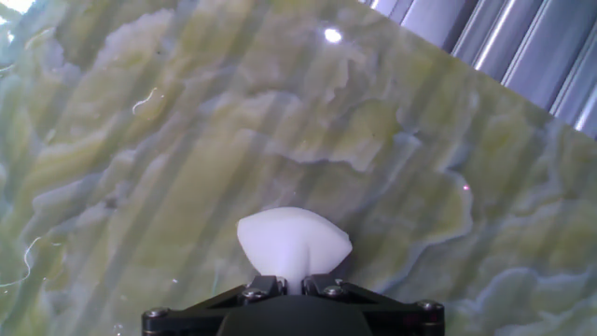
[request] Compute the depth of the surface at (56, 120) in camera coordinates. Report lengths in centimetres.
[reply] 26.2 cm
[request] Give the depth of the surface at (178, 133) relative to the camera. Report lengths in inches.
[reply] 10.5 in
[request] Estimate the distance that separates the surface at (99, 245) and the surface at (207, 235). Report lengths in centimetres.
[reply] 6.6 cm
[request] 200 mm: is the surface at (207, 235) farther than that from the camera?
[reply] yes
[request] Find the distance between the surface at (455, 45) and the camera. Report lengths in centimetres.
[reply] 27.8 cm
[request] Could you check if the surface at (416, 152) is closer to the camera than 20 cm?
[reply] no
